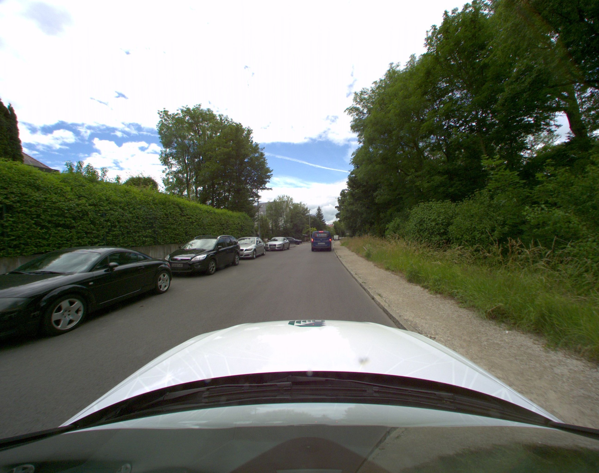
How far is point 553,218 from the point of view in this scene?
4.11 metres

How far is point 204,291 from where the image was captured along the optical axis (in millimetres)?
6303

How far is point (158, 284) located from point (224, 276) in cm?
259

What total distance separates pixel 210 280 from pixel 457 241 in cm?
840

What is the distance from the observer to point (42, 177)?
647 centimetres

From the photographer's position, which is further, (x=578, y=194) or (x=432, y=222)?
(x=432, y=222)

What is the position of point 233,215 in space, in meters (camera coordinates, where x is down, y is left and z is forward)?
(-1.75, 6.43, 20.45)

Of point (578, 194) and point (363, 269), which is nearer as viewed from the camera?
point (578, 194)

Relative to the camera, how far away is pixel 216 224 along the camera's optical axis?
1663 centimetres

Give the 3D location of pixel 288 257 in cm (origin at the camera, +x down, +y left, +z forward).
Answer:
(149, 105, 1501)

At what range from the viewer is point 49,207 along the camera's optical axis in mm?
6292

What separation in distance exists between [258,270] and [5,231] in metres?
7.00

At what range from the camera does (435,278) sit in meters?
5.58

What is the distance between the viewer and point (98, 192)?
8105mm

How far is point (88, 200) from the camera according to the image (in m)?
7.66

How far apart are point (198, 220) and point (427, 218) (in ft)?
42.0

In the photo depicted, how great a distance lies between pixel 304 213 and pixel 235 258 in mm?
48667

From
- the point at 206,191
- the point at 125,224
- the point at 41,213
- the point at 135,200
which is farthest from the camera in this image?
the point at 206,191

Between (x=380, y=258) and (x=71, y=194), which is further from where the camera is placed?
(x=380, y=258)

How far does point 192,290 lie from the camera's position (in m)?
6.24

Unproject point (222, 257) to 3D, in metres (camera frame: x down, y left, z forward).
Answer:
(0.95, 3.48, 9.65)

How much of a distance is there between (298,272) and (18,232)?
8.01 meters

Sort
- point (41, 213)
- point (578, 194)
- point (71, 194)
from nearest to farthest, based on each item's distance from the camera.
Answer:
point (578, 194) < point (41, 213) < point (71, 194)
